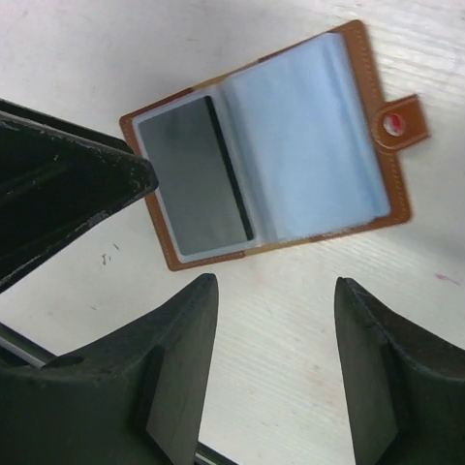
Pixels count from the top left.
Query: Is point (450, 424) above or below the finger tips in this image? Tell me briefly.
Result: In the image, point (450, 424) is below the finger tips.
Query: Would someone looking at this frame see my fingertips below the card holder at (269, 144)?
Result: Yes.
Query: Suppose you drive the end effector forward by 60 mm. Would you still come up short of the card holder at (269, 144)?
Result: yes
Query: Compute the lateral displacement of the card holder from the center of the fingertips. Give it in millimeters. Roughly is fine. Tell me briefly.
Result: For the card holder: 4 mm left.
